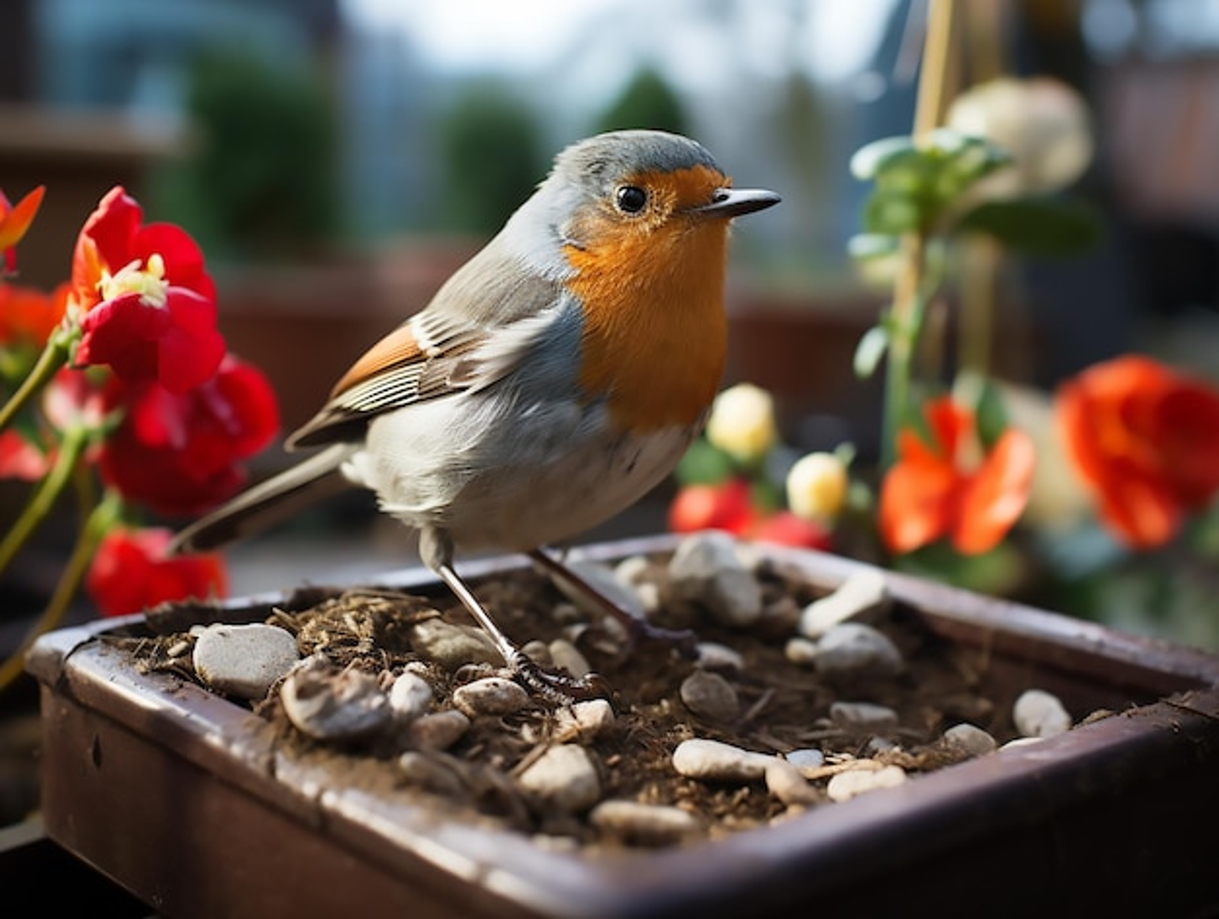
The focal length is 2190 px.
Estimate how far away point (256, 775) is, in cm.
39.6
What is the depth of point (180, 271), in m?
0.454
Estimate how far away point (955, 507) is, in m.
0.598
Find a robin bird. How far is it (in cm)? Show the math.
Pixel: (536, 376)
Edges: (215, 546), (729, 183)
Apparent size = √((729 − 215)² + (546 − 183)²) = 629 px
Physical size ≈ 14.2 cm
Distance from the camera = focal length × physical size ÷ apparent size = 2190 × 14.2 ÷ 629 = 49.4 cm
